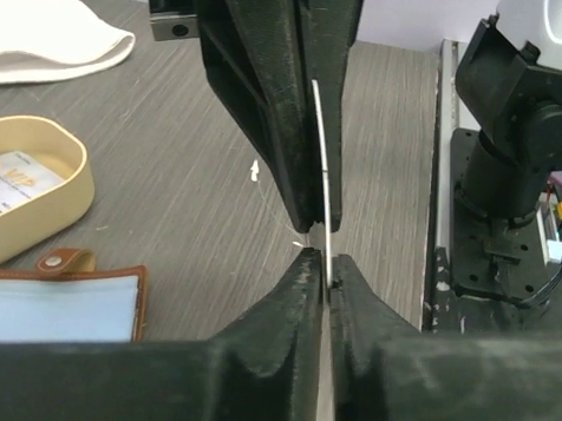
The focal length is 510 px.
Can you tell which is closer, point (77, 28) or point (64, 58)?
point (64, 58)

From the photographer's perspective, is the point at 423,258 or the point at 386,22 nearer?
the point at 423,258

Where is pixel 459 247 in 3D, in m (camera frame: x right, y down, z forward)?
(0.134, 0.027, 0.370)

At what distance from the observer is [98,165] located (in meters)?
0.44

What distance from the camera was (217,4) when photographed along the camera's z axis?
164 millimetres

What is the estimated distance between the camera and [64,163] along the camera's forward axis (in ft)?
1.37

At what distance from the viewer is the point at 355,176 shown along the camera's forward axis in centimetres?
44.1

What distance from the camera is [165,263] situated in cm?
36.7

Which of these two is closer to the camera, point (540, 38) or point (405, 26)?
point (540, 38)

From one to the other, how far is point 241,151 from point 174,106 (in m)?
0.10

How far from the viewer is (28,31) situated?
1.785ft

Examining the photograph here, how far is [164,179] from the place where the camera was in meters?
0.43

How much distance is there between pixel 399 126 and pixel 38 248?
332 millimetres

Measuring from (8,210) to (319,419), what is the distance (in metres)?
0.30

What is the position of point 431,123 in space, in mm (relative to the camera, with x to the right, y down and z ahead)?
(154, -89, 505)

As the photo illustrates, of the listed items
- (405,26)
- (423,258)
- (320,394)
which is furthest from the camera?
(405,26)

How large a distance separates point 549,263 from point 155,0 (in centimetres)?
32.7

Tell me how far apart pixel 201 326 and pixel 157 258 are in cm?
6.6

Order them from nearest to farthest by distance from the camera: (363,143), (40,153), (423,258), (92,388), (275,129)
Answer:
(92,388)
(275,129)
(423,258)
(40,153)
(363,143)

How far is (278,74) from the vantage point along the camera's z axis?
14.2 centimetres

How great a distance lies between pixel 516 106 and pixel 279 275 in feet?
0.64

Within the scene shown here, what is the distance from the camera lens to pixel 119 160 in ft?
1.46

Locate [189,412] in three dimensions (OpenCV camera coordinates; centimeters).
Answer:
(-0.6, 1.2, 3.2)
